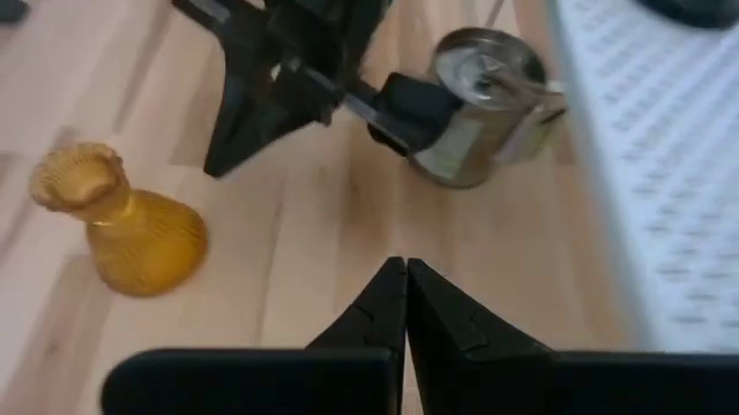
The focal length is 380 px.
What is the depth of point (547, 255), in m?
0.28
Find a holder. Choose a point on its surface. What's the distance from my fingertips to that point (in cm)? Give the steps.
Where the fingertips would meet: at (408, 275), depth ≈ 10.9 cm
Holder: at (117, 225), depth ≈ 19.7 cm
Forward = object depth - fingertip depth = 19.7 - 10.9 = 8.8 cm
Right of the fingertips ≈ -14.5 cm
Down from the fingertips ≈ -1.1 cm
Total distance = √(forward² + right² + down²) = √(8.8² + (-14.5)² + (-1.1)²) = 17.0 cm
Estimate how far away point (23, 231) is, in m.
0.24
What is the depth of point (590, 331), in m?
0.26
